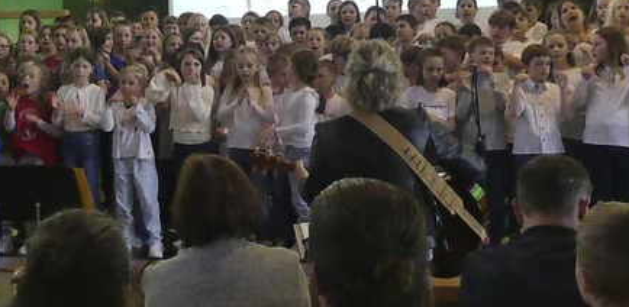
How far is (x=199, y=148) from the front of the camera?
22.6 ft

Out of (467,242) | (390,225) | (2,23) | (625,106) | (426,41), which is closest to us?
(390,225)

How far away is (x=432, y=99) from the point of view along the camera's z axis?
249 inches

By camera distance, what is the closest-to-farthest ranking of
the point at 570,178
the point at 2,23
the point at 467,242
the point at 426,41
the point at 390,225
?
the point at 390,225 < the point at 570,178 < the point at 467,242 < the point at 426,41 < the point at 2,23

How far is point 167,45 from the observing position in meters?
7.72

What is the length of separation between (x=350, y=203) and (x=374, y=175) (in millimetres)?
1955

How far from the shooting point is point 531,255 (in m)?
2.67

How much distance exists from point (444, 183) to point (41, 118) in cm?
381

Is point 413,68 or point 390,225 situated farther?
point 413,68

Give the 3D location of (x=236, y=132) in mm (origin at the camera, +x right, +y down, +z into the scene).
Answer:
(-491, -133, 6778)

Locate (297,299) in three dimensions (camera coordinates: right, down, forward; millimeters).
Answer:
(-43, 371, 2739)

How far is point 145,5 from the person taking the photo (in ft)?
45.2

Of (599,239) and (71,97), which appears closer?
(599,239)

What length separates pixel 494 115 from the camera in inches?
253

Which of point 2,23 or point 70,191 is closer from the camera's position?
point 70,191

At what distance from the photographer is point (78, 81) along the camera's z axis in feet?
23.2

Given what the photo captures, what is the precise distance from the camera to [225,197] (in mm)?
2764

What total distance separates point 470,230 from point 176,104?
2838mm

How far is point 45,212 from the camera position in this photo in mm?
5203

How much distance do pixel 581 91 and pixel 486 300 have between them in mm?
3802

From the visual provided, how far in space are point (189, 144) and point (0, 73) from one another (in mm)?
1407

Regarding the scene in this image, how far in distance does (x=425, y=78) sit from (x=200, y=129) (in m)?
1.51

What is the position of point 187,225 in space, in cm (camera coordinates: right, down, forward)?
(-33, 19, 276)
